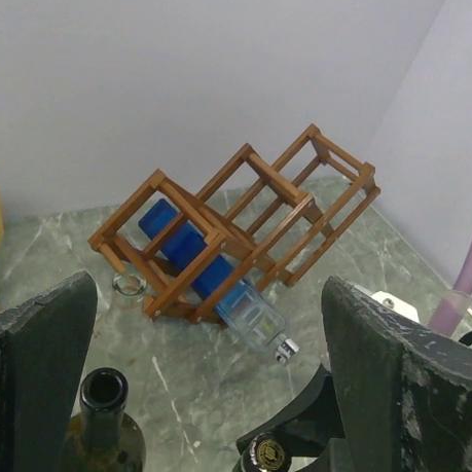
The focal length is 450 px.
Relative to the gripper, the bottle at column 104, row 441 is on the left.
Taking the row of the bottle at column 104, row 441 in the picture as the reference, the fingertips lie above it.
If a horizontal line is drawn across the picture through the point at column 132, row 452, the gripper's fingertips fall above it.
